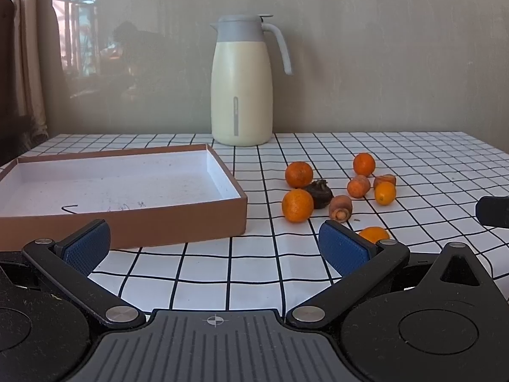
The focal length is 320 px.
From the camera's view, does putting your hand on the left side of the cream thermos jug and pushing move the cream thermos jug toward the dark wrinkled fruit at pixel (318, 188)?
Yes
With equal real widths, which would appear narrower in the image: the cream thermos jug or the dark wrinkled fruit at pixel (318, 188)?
The cream thermos jug
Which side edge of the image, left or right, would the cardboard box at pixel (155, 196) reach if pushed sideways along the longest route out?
Right
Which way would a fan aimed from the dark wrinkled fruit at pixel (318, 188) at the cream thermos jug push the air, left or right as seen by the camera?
Left
